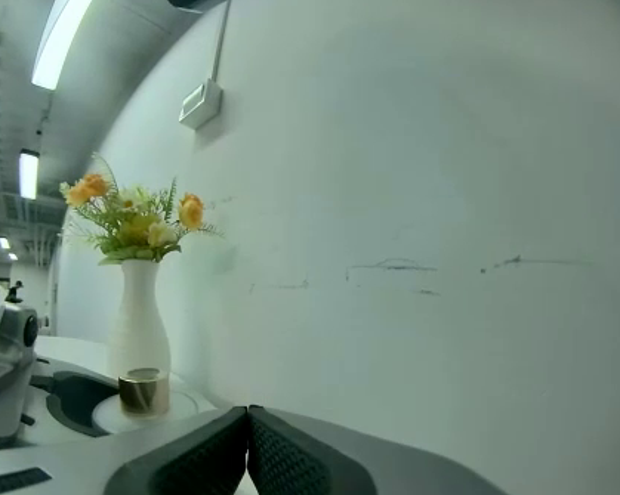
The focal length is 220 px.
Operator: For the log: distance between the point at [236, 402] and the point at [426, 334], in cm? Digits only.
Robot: 25.4
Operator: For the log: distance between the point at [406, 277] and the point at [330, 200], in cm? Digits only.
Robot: 11.7
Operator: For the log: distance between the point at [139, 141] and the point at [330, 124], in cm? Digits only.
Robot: 78.3
